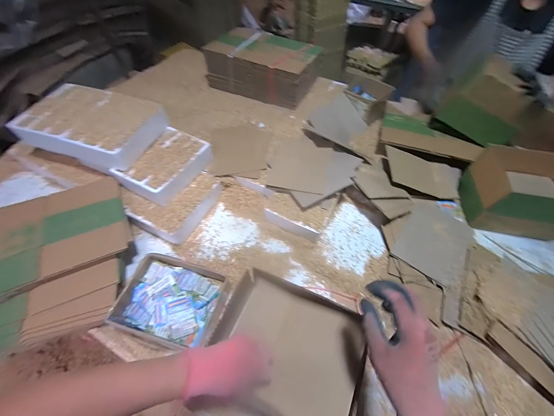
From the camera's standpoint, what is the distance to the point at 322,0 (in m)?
1.53

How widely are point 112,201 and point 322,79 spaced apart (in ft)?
3.35

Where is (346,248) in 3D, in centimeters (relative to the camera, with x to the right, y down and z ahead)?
(20.9, 12.3, 73.2)

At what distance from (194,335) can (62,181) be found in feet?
2.25

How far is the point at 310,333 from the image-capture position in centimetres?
43.6

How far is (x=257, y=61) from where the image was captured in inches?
37.15

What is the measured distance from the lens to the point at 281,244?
73.3cm

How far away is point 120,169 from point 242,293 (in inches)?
21.15

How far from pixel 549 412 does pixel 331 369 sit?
510 millimetres

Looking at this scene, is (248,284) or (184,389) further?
(248,284)

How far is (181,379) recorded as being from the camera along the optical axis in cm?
32.7

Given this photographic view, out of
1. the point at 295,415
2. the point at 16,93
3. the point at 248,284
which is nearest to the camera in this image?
the point at 295,415

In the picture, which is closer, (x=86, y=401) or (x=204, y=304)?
(x=86, y=401)

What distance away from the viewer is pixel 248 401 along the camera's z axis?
395 millimetres

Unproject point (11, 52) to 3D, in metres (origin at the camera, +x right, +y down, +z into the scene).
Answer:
(-1.413, -0.826, 1.288)

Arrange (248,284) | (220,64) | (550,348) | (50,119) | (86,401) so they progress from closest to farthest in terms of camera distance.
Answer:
(86,401) < (248,284) < (550,348) < (50,119) < (220,64)

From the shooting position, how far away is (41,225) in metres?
0.65

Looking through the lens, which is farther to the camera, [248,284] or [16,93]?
[16,93]

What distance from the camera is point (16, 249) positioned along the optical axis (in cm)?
60.8

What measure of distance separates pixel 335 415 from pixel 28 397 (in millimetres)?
393

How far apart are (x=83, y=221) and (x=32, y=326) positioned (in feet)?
0.83

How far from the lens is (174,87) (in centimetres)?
107.3

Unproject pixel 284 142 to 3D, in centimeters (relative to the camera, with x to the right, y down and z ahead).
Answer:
(2.6, -23.5, 86.9)
